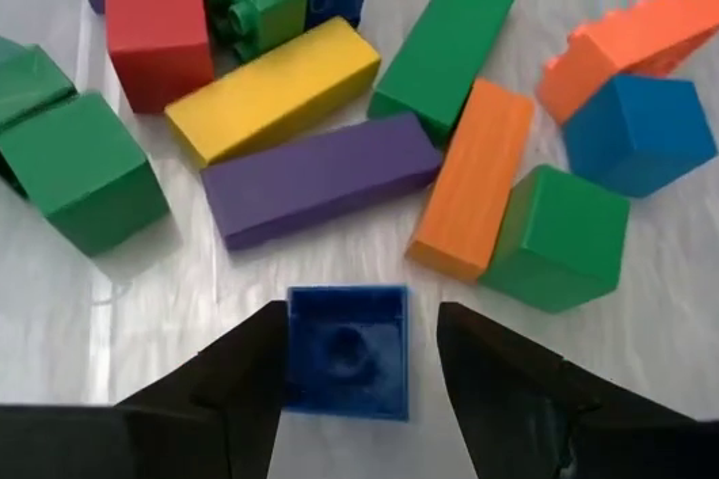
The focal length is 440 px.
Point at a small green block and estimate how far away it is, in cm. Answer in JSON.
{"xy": [558, 251], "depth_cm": 12.1}
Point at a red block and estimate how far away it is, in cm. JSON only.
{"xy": [158, 27], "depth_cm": 13.5}
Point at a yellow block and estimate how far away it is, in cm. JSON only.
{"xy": [242, 114], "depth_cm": 14.2}
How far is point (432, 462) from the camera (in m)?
0.13
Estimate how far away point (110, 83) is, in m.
0.16
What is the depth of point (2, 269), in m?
0.13
